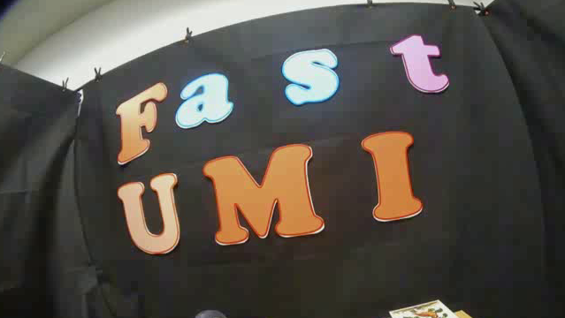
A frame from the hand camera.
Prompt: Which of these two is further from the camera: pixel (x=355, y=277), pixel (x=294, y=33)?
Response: Pixel (x=294, y=33).

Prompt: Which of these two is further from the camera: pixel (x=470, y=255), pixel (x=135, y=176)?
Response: Pixel (x=135, y=176).

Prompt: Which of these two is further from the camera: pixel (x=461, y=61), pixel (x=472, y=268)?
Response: Pixel (x=461, y=61).

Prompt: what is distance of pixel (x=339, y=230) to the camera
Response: Approx. 83.6cm.

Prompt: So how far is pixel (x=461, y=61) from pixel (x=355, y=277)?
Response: Approx. 97.4cm.

